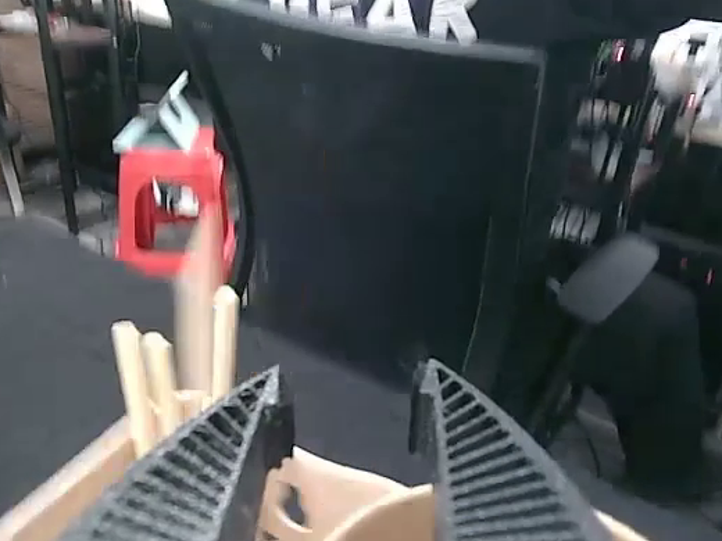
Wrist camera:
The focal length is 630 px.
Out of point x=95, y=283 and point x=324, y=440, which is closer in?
Point x=324, y=440.
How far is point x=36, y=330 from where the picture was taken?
46.0 centimetres.
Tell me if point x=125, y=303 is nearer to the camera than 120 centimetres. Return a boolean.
True
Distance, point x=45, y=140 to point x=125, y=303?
205.7 centimetres.
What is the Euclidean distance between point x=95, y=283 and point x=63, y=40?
160.9 centimetres.
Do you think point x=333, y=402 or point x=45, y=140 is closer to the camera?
Point x=333, y=402.
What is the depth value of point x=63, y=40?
182.1 centimetres.
